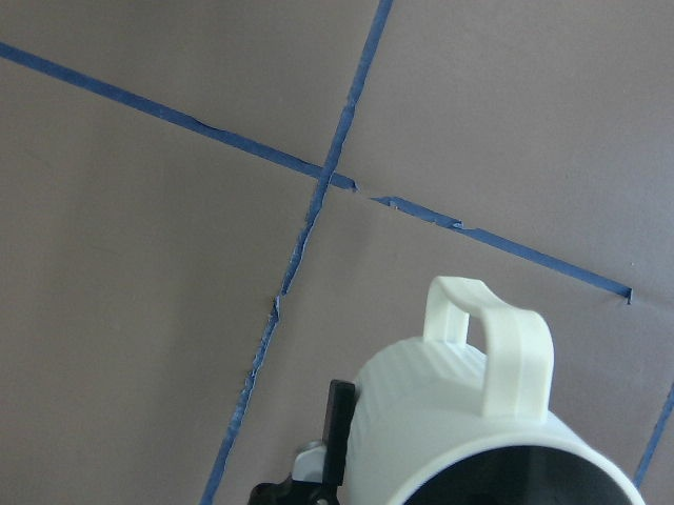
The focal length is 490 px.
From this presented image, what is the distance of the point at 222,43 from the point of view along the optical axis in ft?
1.217

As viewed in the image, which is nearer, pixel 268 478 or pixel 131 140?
pixel 131 140

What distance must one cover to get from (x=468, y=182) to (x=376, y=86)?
11.1 centimetres

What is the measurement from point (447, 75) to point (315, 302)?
21.6 centimetres

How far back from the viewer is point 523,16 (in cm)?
40.7

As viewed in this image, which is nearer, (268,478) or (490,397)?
(490,397)

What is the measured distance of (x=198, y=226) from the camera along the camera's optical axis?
1.257ft

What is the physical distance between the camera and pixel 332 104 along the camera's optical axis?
1.278 ft

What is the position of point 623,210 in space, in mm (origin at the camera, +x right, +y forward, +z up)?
(259, 443, 40)

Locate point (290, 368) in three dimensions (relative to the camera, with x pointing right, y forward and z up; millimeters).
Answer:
(-40, 408, -95)

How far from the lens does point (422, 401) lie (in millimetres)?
193

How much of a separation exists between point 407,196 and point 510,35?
6.27 inches

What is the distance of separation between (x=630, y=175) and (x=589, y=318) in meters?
0.134

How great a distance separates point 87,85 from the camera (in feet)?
1.178

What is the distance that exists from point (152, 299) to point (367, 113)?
22.6 cm

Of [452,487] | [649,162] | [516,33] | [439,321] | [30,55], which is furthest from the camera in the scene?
[649,162]

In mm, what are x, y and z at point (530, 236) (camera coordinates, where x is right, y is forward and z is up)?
(169, 431, 17)

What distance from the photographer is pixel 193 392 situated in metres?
0.397

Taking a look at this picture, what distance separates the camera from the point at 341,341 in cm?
41.3

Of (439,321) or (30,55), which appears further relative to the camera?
(30,55)

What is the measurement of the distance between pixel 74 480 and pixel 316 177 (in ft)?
1.018

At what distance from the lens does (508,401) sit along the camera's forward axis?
18.0cm

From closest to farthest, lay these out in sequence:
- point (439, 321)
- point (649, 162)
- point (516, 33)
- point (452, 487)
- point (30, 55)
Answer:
point (452, 487), point (439, 321), point (30, 55), point (516, 33), point (649, 162)
